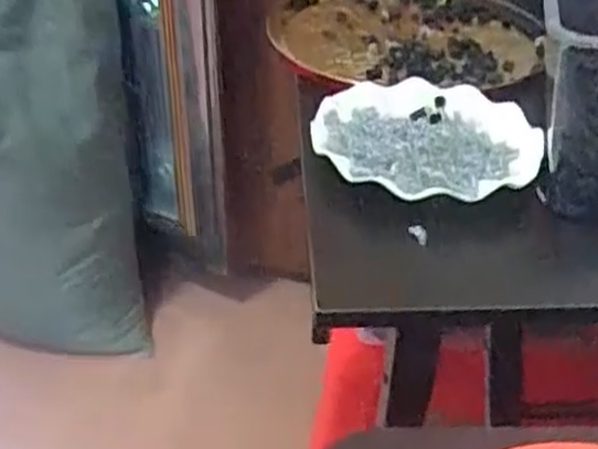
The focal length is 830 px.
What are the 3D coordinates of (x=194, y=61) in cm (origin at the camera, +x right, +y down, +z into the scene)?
(-18.1, -28.5, 147.3)

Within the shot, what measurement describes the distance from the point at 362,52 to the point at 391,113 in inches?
5.80

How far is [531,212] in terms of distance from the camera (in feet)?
2.09

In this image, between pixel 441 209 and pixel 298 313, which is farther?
pixel 298 313

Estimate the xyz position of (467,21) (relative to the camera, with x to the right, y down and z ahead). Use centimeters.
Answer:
(19.2, -23.1, 93.8)

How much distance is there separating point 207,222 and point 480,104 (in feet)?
3.56

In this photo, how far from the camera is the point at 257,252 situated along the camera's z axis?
1741 millimetres

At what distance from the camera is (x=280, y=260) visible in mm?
1744

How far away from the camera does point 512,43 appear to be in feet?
3.04

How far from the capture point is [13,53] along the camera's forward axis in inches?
56.39

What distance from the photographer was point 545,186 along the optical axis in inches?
24.74

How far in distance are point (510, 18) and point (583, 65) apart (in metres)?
0.45

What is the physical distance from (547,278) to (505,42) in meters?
0.35

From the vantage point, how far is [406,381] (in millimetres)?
633

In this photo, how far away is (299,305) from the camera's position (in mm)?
1762

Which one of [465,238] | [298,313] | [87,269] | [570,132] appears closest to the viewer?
[570,132]

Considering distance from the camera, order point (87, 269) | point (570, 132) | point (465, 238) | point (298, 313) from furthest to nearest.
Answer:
point (298, 313), point (87, 269), point (465, 238), point (570, 132)

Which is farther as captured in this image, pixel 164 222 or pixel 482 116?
pixel 164 222

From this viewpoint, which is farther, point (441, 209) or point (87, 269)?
point (87, 269)

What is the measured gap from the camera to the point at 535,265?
0.67 metres

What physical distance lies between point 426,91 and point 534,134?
112mm

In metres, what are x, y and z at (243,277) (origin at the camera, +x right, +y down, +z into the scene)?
(-0.118, 0.114, 1.781)

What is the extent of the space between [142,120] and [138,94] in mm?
52
